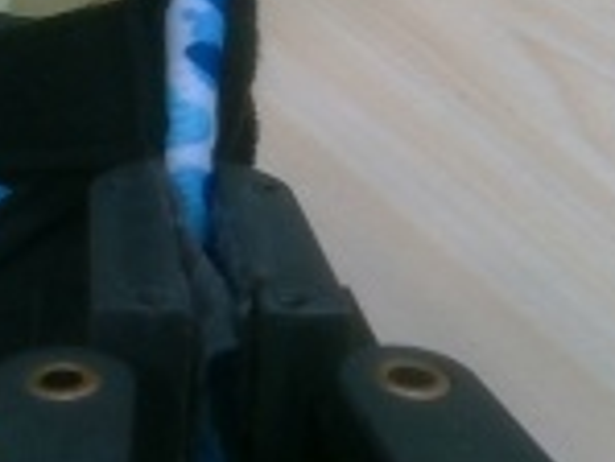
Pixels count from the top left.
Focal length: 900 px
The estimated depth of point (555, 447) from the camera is 20.4 cm.
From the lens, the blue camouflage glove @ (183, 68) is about 11.4 cm away.
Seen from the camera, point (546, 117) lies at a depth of 25.2 cm.
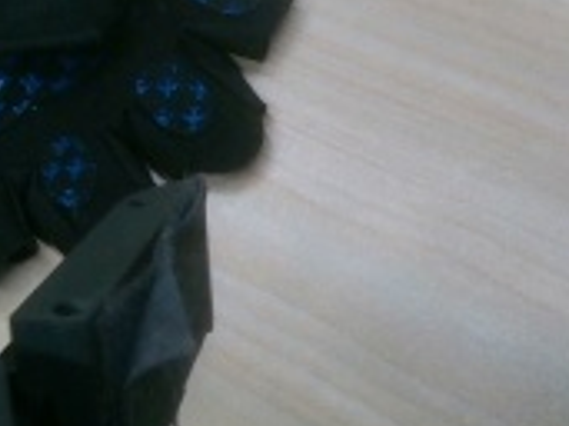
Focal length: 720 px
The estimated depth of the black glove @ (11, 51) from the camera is 15.9 cm.
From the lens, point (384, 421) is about 12.6 cm away.
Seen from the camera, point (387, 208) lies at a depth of 14.2 cm.
